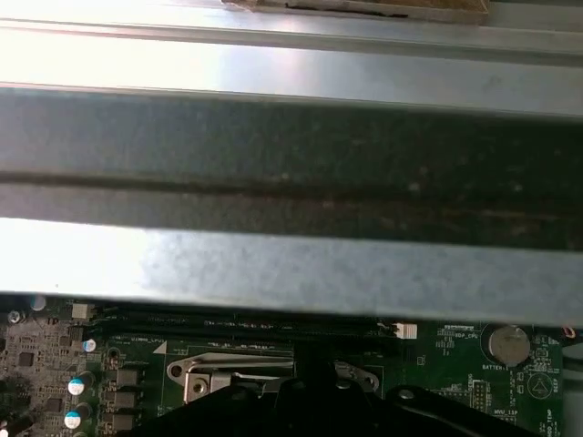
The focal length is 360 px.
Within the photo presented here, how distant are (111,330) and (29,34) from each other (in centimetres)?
18.4

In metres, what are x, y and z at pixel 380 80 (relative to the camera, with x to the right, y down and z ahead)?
(0.054, -0.084, 0.213)

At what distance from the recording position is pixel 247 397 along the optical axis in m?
0.10

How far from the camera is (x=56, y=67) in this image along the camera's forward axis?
21.3cm

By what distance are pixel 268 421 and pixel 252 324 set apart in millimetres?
88

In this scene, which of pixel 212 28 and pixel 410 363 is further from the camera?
pixel 212 28

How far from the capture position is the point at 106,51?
215 millimetres

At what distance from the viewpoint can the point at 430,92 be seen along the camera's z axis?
0.21m

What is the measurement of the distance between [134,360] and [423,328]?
0.468 ft

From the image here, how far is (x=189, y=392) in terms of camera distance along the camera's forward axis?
0.17 meters

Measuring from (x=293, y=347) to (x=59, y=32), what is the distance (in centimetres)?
22.8

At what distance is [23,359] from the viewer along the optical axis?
0.573 feet

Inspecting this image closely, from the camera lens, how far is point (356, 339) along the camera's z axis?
0.566 feet

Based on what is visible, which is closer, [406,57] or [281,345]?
[281,345]

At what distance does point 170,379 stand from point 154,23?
203 millimetres

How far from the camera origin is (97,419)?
0.567ft

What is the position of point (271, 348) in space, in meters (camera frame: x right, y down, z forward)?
(-0.009, 0.061, 0.176)

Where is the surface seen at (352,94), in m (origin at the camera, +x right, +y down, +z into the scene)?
(0.038, -0.076, 0.213)

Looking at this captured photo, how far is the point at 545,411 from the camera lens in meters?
0.17

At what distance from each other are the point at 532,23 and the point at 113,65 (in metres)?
0.25

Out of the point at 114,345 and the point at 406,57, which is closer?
the point at 114,345
